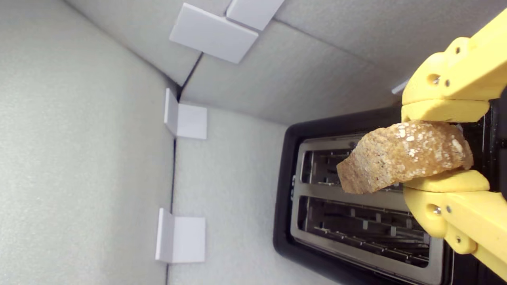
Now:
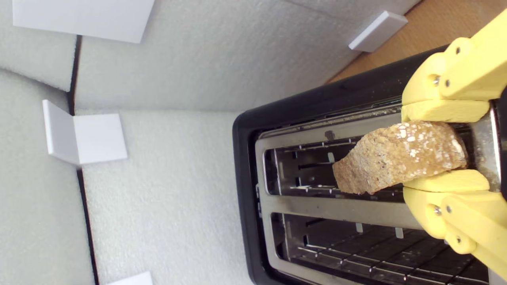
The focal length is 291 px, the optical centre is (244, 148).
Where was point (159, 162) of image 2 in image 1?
[226, 147]
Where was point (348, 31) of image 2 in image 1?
[391, 79]
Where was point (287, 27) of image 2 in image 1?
[342, 70]
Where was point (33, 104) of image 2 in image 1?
[160, 89]
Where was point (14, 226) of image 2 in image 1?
[139, 159]
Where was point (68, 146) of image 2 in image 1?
[173, 121]
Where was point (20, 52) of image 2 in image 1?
[162, 55]
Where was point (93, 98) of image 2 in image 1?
[194, 94]
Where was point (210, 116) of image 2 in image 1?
[269, 124]
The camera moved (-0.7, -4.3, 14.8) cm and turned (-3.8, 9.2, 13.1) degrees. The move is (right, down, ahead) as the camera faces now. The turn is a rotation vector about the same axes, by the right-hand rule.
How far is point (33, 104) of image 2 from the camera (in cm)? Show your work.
In image 1: (160, 89)
Lens distortion: small
With the camera's turn undone = (160, 89) rotated by (3.8, -9.2, -13.1) degrees = (90, 92)
Disparity in x = 90 - 33 = 57 px
Pixels from centre = 90 - 244 = -154 px
Depth = (focal length * move right - pixels from centre * move ahead) / disparity = (291 * (-0.7) - (-154) * 14.8) / 57 = (-203.7 - (-2279.2)) / 57 = 2075.5 / 57 = 36.4 cm
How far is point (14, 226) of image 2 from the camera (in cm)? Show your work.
In image 1: (139, 159)
Lens distortion: small
With the camera's turn undone = (139, 159) rotated by (3.8, -9.2, -13.1) degrees = (87, 171)
Disparity in x = 87 - 14 = 73 px
Pixels from centre = 87 - 244 = -157 px
Depth = (focal length * move right - pixels from centre * move ahead) / disparity = (291 * (-0.7) - (-157) * 14.8) / 73 = (-203.7 - (-2323.6)) / 73 = 2119.9 / 73 = 29.0 cm
